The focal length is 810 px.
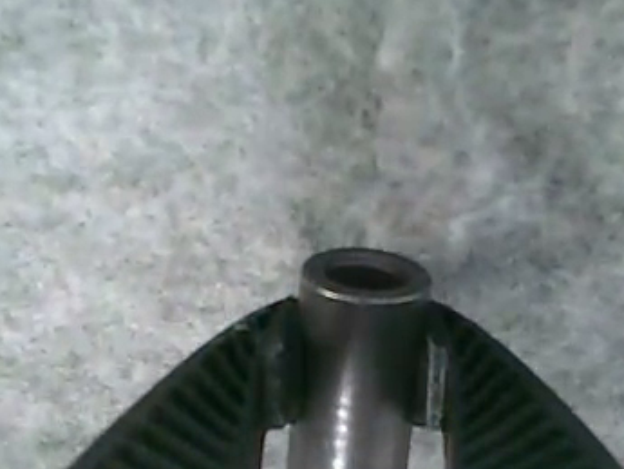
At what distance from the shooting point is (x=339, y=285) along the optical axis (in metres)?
0.12

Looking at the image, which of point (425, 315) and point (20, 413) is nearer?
point (425, 315)

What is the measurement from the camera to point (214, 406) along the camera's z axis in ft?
0.35

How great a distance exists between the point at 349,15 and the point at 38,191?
0.06 metres

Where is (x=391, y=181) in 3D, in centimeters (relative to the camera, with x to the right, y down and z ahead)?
(1.2, -0.8, 12.8)

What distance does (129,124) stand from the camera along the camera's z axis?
13.1cm

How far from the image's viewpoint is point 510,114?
120 millimetres

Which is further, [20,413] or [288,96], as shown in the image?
[20,413]

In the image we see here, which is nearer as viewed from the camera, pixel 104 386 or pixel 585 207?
pixel 585 207

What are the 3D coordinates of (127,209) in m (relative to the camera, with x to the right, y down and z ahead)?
(-0.030, -0.004, 0.137)

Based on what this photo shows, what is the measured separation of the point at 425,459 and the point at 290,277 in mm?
43

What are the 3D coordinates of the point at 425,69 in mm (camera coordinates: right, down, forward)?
(17, -24, 119)

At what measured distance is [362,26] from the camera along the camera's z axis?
0.12 metres

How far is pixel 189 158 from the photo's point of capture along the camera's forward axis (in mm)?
132

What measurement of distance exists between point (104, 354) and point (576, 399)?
0.273 feet

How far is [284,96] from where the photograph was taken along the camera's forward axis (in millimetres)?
125

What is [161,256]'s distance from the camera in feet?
0.46

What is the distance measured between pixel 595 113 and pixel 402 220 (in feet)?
0.11

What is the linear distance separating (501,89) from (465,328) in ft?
0.12

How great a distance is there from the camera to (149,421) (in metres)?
0.10

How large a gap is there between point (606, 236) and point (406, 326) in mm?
38
